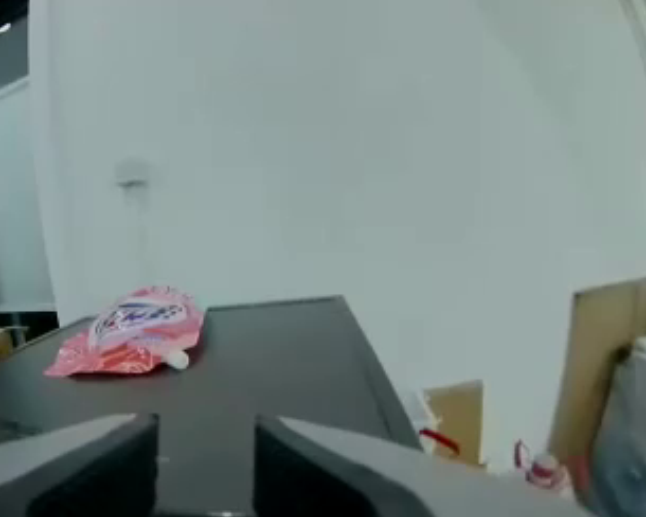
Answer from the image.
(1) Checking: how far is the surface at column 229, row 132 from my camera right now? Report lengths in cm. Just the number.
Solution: 83.5
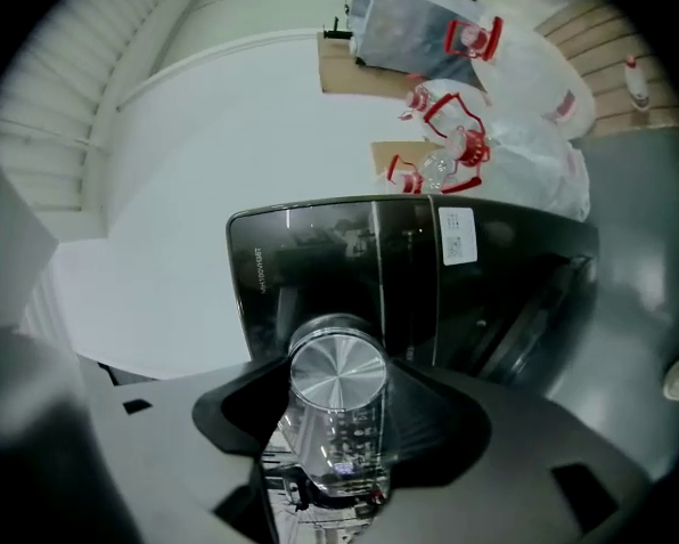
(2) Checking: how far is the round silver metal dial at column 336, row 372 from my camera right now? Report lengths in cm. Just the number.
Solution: 8.7
